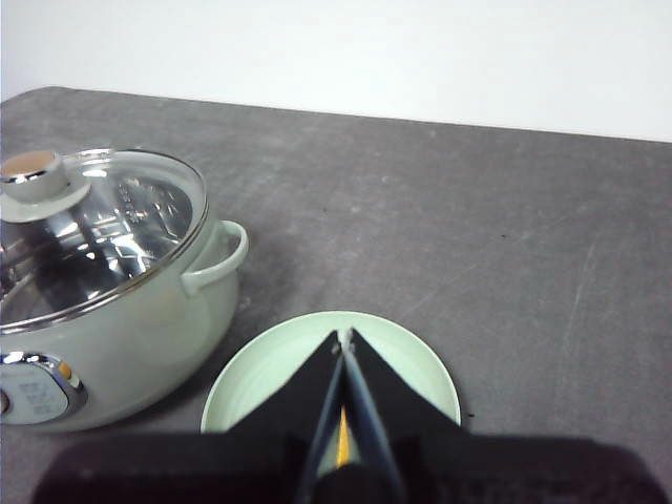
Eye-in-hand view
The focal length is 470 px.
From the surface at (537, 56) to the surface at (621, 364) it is 0.464 m.
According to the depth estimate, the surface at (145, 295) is 0.333 m from the camera.
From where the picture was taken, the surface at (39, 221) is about 0.343 m away.
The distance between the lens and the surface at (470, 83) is 0.735 m.
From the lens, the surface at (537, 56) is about 0.681 m away.
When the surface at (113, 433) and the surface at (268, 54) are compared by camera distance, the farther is the surface at (268, 54).
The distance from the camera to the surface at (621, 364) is 0.413 m.
